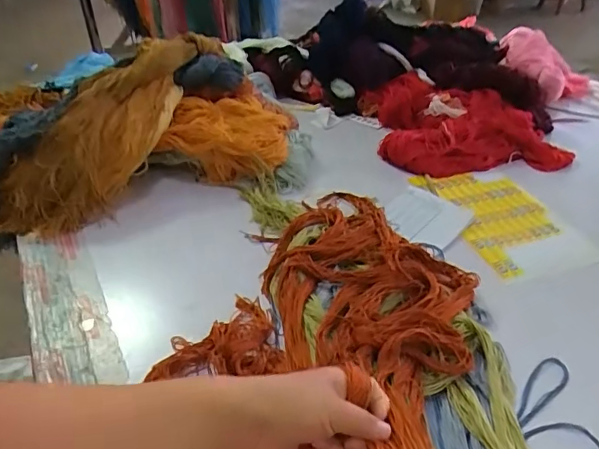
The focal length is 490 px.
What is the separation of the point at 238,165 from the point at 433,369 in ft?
1.467

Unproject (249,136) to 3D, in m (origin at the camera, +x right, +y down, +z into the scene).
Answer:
(-0.079, -0.138, 0.774)

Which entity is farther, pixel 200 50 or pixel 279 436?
pixel 200 50

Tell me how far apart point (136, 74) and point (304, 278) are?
46.1 cm

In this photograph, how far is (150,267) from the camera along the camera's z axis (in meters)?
0.696

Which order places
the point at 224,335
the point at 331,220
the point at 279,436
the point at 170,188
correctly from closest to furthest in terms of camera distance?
the point at 279,436 < the point at 224,335 < the point at 331,220 < the point at 170,188

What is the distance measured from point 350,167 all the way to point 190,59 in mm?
320

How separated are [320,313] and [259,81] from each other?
1.964 feet

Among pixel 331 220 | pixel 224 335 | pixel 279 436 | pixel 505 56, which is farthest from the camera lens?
pixel 505 56

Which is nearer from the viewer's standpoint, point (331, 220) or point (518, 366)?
point (518, 366)

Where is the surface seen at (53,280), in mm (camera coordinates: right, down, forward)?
(-305, 69, 610)

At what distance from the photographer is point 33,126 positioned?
2.352ft

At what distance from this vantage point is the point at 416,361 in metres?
0.474

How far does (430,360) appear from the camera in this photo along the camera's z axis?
1.555 ft

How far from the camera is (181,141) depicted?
0.759 metres

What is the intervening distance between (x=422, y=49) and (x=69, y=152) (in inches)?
28.04

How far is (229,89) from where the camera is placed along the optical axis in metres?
0.808

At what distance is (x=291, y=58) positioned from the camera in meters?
1.045

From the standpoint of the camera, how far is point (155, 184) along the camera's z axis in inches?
31.36

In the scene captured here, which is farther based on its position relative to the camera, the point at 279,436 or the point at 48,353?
the point at 48,353

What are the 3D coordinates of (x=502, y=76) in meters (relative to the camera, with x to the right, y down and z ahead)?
(0.375, -0.274, 0.911)

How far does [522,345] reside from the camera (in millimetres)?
545

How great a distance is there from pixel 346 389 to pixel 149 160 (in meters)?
0.549
